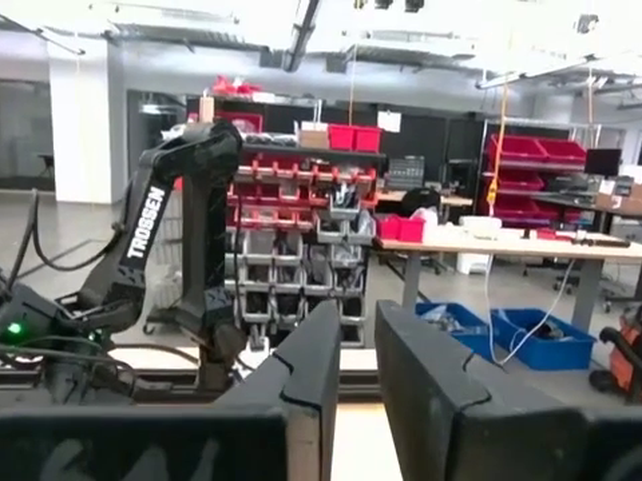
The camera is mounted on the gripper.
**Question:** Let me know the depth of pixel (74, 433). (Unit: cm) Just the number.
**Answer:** 3

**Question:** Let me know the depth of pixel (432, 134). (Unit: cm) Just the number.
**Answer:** 464

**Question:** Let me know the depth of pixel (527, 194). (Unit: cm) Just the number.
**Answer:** 446

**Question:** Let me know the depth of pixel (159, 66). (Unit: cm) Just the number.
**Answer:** 511

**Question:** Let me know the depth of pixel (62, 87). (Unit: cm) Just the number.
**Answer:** 503

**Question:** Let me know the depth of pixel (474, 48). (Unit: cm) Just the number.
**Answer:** 476

